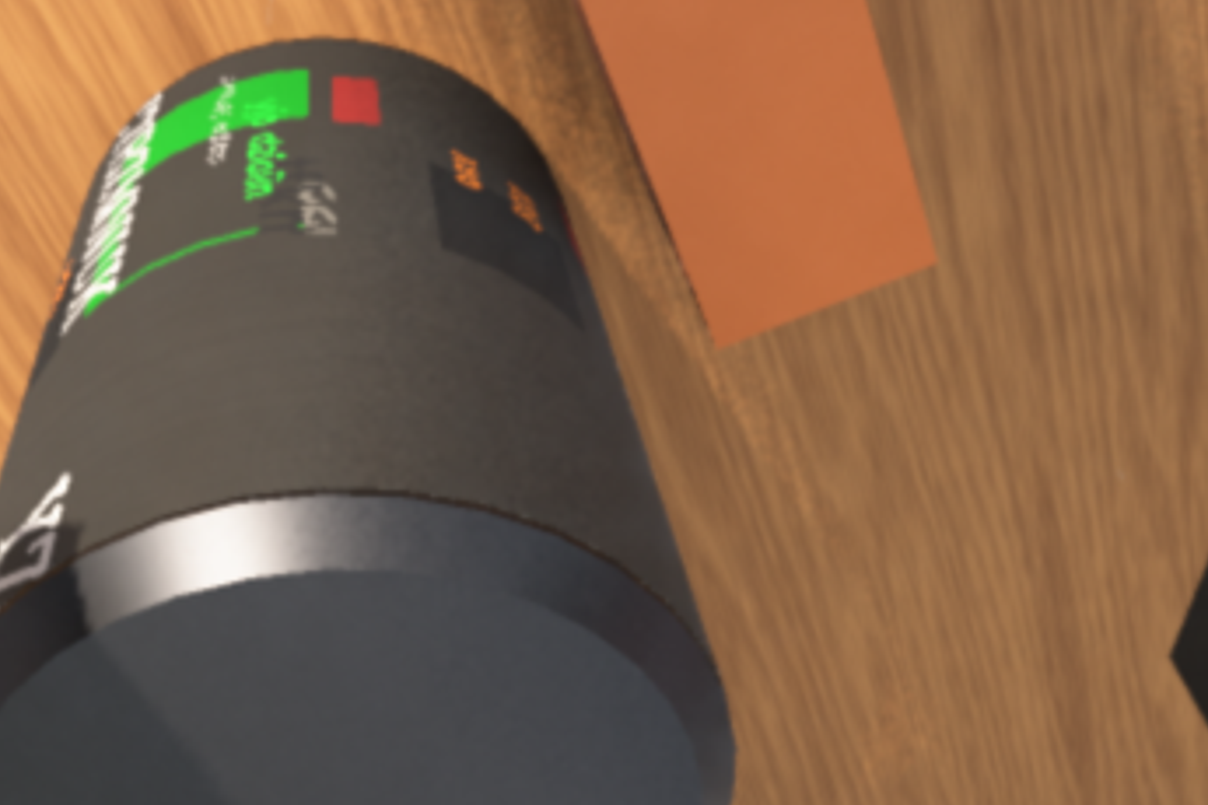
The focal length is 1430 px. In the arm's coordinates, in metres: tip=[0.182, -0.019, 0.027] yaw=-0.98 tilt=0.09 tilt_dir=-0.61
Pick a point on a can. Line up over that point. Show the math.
Can: at (327, 593)
Where the gripper would land: (452, 30)
Offset right in the image ≈ -0.019 m
Offset up in the image ≈ -0.005 m
Image right, in the arm's axes = (cos(yaw), sin(yaw)) = (cos(-0.98), sin(-0.98)) = (0.557, -0.830)
Image up, in the arm's axes = (-sin(yaw), cos(yaw)) = (0.830, 0.557)
Move = offset right × image right + offset up × image up = -0.019 × (0.557, -0.830) + (-0.005) × (0.830, 0.557) = (-0.015, 0.013) m
New position = tip + move = (0.182, -0.019) + (-0.015, 0.013) = (0.167, -0.006) m
Distance to move = √((-0.015)² + 0.013²) = 0.01985 m
Lined up before moving (within 0.02 m)? 0.01985 < 0.02, so yes
